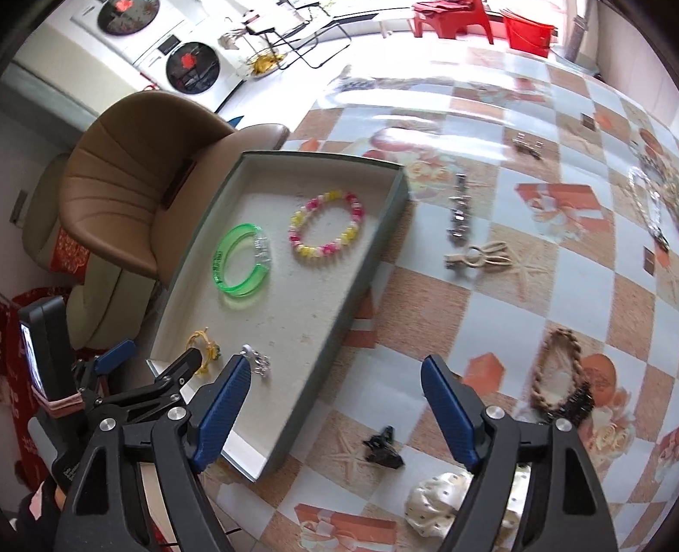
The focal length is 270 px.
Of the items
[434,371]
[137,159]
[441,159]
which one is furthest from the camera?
[137,159]

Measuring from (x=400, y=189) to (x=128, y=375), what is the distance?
1.751 metres

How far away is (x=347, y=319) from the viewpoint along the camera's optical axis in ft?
0.657

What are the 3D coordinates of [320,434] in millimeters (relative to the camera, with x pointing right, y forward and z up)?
(-15, 192, -131)

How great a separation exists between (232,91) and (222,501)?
8.440ft

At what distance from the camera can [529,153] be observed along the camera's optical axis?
19.4cm

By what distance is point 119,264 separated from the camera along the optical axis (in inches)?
20.02

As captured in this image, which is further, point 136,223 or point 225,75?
point 225,75

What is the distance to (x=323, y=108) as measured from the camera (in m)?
0.317

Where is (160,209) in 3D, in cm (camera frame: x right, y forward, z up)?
(-54.8, 66.8, 21.4)

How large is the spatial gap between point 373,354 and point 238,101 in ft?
7.261

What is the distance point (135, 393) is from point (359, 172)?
258 millimetres

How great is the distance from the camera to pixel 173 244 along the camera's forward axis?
1.870 ft

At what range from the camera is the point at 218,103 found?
1.694 metres

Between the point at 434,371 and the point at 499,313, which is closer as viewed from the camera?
the point at 434,371

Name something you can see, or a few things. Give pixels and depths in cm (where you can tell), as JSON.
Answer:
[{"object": "cream polka-dot scrunchie", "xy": [433, 505], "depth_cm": 12.2}, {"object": "braided brown hair tie", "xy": [558, 371]}, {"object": "tray", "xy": [342, 323], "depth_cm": 19.5}, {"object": "beige rabbit-shaped clip", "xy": [481, 256], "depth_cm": 18.7}, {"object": "silver clip", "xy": [459, 213], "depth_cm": 20.1}, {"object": "yellow bracelet", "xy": [204, 345]}]

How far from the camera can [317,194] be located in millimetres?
262

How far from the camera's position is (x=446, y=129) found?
0.237 metres
